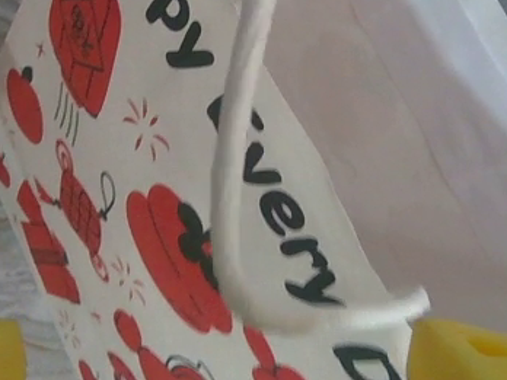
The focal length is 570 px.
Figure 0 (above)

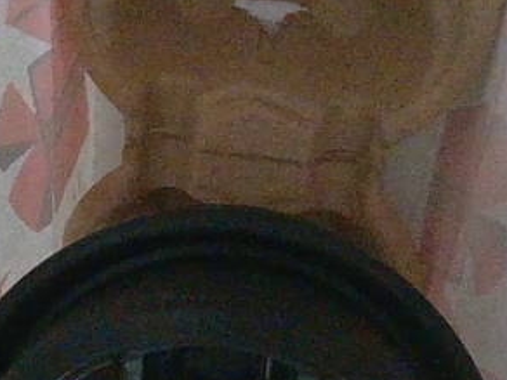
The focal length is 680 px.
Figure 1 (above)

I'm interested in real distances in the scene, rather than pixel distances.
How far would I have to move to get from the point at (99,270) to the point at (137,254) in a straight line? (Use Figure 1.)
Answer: 0.2in
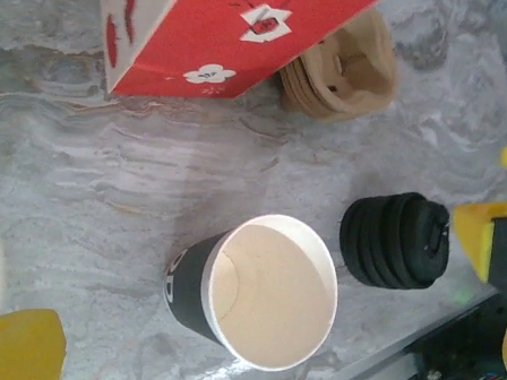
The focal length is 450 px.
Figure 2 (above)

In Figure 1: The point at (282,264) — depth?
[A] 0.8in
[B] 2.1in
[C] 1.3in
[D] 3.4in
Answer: [D] 3.4in
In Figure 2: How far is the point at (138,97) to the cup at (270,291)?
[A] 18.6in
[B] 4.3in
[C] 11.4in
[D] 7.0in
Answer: [D] 7.0in
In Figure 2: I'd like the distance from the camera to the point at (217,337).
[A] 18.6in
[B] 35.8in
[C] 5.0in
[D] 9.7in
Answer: [D] 9.7in
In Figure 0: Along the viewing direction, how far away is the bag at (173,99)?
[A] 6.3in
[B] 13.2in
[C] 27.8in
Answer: [A] 6.3in
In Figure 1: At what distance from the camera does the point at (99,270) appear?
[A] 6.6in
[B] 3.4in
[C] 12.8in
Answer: [B] 3.4in
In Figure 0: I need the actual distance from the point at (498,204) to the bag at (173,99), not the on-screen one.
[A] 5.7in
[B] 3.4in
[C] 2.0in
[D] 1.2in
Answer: [A] 5.7in
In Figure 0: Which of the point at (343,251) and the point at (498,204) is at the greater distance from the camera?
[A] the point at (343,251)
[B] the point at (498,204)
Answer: [B] the point at (498,204)
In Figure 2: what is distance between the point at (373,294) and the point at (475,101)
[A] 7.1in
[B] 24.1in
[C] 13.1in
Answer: [C] 13.1in
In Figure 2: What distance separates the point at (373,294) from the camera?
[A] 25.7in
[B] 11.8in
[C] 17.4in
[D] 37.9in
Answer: [C] 17.4in
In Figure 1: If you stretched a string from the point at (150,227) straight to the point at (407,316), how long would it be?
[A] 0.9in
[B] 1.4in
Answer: [B] 1.4in
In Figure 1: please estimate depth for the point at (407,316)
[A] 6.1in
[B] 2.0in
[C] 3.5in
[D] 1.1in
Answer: [C] 3.5in
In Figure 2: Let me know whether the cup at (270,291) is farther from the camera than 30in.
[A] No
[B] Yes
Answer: [A] No
